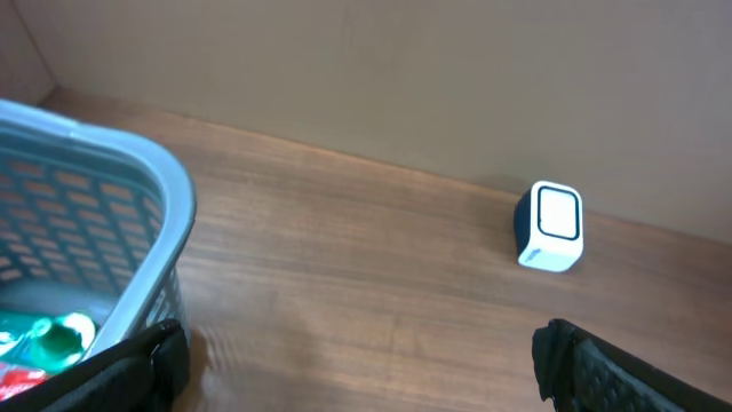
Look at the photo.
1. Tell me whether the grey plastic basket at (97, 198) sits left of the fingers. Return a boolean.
True
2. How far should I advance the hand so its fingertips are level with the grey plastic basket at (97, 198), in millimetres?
184 mm.
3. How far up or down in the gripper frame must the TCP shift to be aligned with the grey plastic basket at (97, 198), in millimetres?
Down 46 mm.
